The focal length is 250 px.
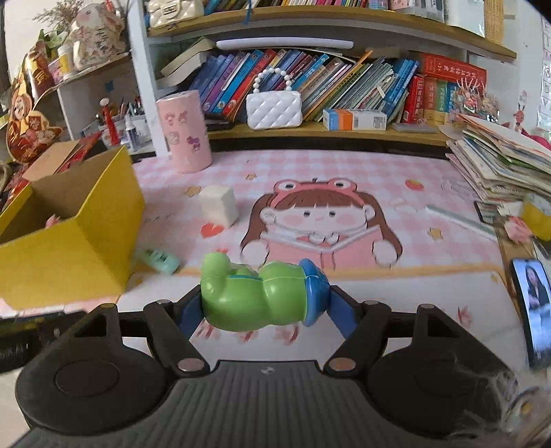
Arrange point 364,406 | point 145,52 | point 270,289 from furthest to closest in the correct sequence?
point 145,52 → point 270,289 → point 364,406

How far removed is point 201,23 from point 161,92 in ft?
0.671

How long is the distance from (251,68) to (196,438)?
66.6cm

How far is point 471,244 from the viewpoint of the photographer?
289 millimetres

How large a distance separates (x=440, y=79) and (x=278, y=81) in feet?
1.470

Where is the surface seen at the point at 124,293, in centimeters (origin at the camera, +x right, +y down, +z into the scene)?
(-17.7, 8.1, 28.2)

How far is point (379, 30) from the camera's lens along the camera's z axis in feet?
1.571

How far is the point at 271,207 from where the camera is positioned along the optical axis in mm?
397

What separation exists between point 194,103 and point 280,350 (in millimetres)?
452

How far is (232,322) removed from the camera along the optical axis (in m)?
0.121

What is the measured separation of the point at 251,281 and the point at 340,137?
0.524 meters

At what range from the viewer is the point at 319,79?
53.3 centimetres

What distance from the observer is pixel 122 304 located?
0.882ft

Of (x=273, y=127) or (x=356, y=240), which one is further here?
(x=273, y=127)

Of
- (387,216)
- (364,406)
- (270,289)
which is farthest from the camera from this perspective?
(387,216)

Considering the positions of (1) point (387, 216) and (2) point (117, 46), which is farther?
(2) point (117, 46)

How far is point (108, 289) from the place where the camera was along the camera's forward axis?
0.270 m

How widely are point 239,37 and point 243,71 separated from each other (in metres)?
0.100

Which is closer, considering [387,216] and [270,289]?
[270,289]

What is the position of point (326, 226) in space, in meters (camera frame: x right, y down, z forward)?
(0.085, -0.004, 0.351)

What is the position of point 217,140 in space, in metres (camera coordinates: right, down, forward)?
(-0.121, -0.224, 0.615)

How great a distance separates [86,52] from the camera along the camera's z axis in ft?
1.349

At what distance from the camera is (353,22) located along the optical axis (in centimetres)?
44.7
